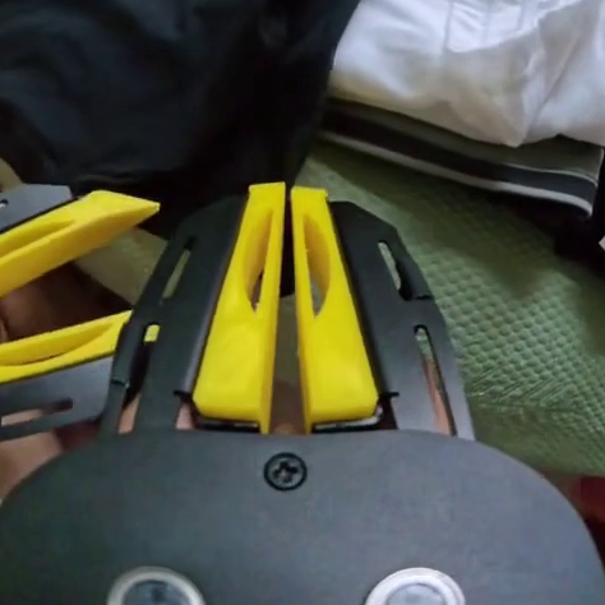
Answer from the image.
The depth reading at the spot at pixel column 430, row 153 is 6.1 inches.
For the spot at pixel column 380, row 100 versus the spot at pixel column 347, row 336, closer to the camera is the spot at pixel column 347, row 336.
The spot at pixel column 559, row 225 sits 6.2 inches from the camera.
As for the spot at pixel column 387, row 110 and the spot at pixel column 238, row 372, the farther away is the spot at pixel column 387, row 110.
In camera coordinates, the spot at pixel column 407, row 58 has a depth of 5.3 inches.
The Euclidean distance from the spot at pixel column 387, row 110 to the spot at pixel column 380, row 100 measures 0.4 inches.
